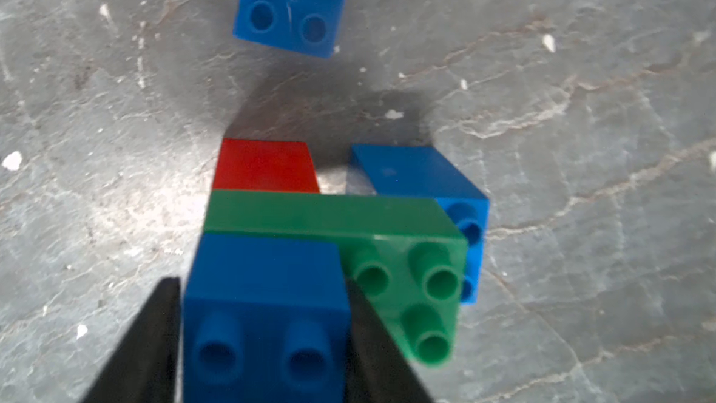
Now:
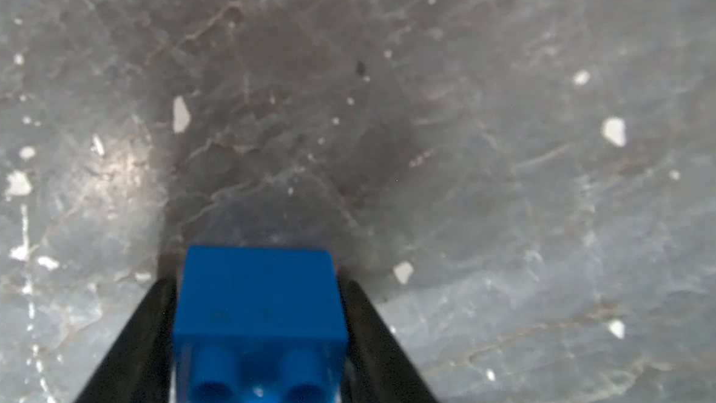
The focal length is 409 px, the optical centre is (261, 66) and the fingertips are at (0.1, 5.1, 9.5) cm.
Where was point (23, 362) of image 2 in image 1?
[130, 37]
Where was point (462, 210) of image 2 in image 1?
out of view
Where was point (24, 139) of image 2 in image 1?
out of view
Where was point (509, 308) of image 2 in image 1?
[472, 14]
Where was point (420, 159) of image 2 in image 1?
out of view
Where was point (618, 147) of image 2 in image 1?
out of view
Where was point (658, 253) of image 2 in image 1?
out of view
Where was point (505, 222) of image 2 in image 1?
out of view
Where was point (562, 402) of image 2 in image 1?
[518, 119]
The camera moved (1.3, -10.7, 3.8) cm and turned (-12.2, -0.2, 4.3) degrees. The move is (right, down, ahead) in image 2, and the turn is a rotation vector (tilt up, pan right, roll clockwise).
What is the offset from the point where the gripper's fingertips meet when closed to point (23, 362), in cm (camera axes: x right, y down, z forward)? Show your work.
In image 1: (130, 37)
Lens distortion: small
Without the rotation = (130, 37) rotated by (12.2, 0.2, -4.3) degrees = (122, -43)
Shift in y = -43 - 362 = -405 px
Pixels from centre = -43 - 66 = -109 px
Depth = (focal length · move down - pixels from centre · move ahead) / shift = (409 · (-10.7) - (-109) · 3.8) / (-405) = (-4376.3 - (-414.2)) / (-405) = -3962.1 / (-405) = 9.8 cm
Right of the camera ≈ -5.7 cm
Down from the camera ≈ 6.6 cm
Offset = (right, down, depth) - fingertips = (-5.7, 6.6, 9.8) - (0.1, 5.1, 9.5) = (-5.8, 1.5, 0.3) cm
If I closed now, would that point be between the fingertips? no
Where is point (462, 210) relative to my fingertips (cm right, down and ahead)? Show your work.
In image 1: out of view, so can't triangulate
Estimated depth ≈ 8.8 cm
Right of the camera ≈ 4.3 cm
Down from the camera ≈ 2.9 cm
Offset = (right, down, depth) - fingertips = (4.3, 2.9, 8.8) - (0.1, 5.1, 9.5) = (4.2, -2.2, -0.7) cm
If I closed now, would that point be between the fingertips? no
